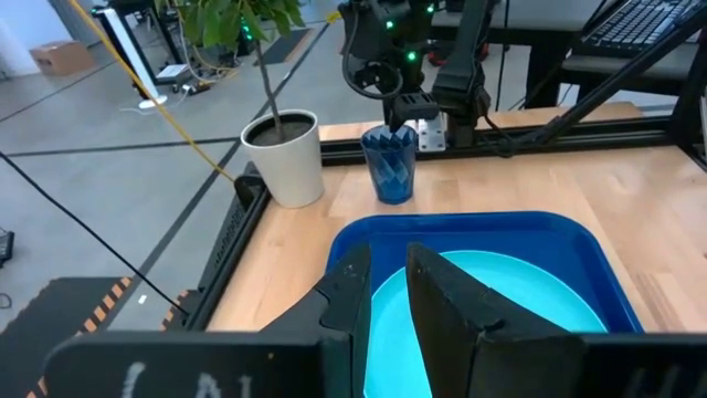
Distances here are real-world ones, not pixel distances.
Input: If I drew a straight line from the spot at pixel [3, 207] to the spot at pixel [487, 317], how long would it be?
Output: about 3.47 metres
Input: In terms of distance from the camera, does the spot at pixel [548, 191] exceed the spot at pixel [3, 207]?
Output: no
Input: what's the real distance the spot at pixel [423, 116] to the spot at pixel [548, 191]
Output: about 0.26 metres
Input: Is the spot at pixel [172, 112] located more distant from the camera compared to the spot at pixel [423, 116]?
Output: yes
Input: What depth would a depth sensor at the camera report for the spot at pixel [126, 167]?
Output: about 2.67 metres
